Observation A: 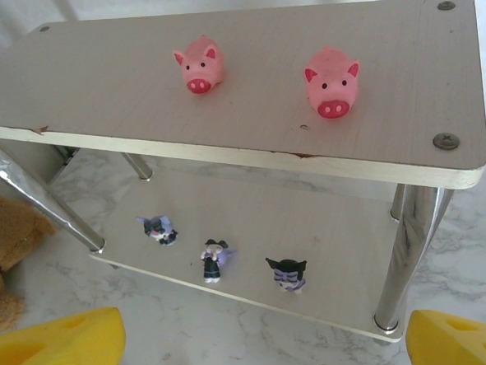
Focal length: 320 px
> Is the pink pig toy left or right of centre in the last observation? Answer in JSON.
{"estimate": "right"}
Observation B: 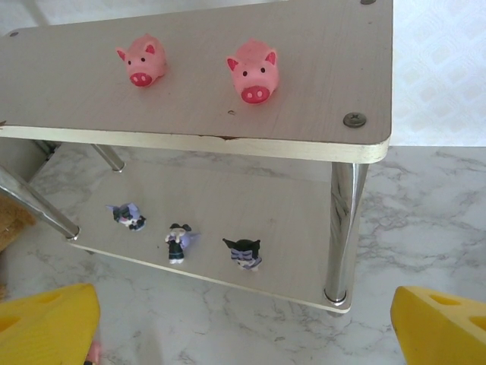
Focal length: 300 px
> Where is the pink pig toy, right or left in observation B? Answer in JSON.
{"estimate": "left"}
